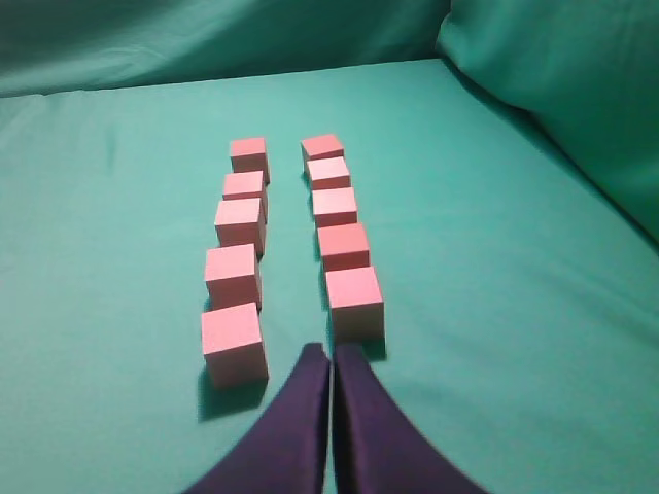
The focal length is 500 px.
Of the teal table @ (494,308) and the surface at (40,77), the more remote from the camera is the surface at (40,77).
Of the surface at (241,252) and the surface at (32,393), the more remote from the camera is the surface at (241,252).
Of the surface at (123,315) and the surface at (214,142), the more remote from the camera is the surface at (214,142).
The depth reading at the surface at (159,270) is 33.8 cm.
